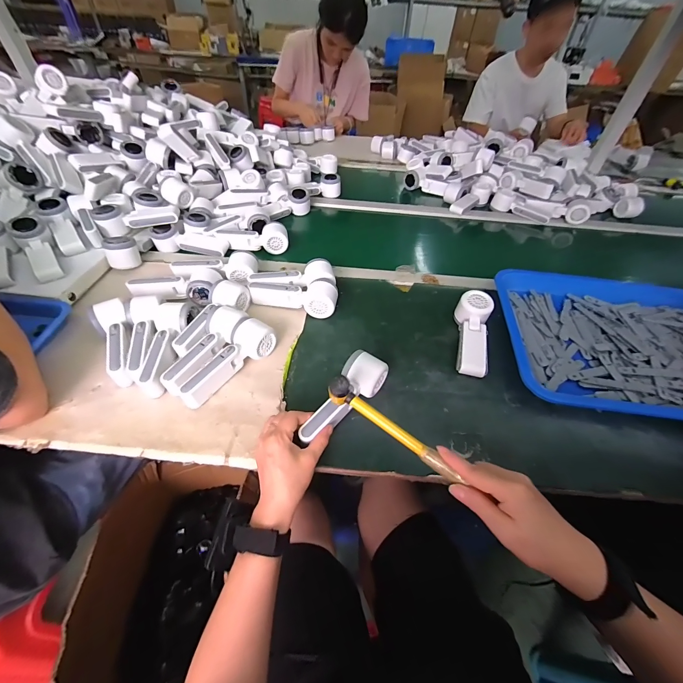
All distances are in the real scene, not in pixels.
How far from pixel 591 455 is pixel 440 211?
72.7cm

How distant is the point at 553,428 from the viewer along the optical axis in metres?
0.459

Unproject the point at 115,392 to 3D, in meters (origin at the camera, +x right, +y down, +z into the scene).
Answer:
(-0.343, 0.077, 0.471)

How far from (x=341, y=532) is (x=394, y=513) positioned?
0.529 meters

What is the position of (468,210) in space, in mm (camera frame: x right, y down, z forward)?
(375, -386, 916)

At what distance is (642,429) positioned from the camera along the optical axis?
0.458 meters

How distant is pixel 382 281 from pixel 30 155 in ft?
2.710

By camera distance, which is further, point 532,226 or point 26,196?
point 532,226

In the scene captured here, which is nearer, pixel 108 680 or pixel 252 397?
pixel 252 397

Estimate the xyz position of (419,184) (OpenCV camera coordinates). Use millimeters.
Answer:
(254, -507, 1004)

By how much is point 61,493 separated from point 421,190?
3.765 ft

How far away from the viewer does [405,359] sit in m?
0.534

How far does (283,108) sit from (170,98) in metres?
0.676

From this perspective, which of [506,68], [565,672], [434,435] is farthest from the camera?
[506,68]

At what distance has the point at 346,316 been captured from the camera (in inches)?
23.77

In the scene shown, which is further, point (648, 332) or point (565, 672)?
point (565, 672)

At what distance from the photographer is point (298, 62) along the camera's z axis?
1400 mm

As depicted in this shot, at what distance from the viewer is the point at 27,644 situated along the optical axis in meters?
0.521

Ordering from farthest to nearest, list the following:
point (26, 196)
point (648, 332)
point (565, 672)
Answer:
point (565, 672)
point (26, 196)
point (648, 332)

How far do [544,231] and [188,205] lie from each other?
38.99 inches

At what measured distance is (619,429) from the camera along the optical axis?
0.465 m

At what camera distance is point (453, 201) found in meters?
0.926

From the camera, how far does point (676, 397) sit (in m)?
0.484
